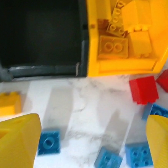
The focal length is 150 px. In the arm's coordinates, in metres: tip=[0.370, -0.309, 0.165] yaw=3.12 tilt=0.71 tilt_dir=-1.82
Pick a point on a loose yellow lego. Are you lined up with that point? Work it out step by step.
Loose yellow lego: at (5, 104)
Spot straight below the gripper: (75, 109)
Error right in the image ≈ -0.098 m
Error up in the image ≈ 0.008 m
Image right, in the arm's axes = (cos(yaw), sin(yaw)) = (cos(3.12), sin(3.12)) = (-1.000, 0.022)
Image up, in the arm's axes = (-sin(yaw), cos(yaw)) = (-0.022, -1.000)
Move = error right × image right + error up × image up = -0.098 × (-1.000, 0.022) + 0.008 × (-0.022, -1.000) = (0.098, -0.010) m
Target = tip + move = (0.370, -0.309) + (0.098, -0.010) = (0.468, -0.319) m
Length of the move = √(0.098² + (-0.010)²) = 0.099 m
Lined up (within 0.02 m)? 0.099 ≥ 0.02, so no
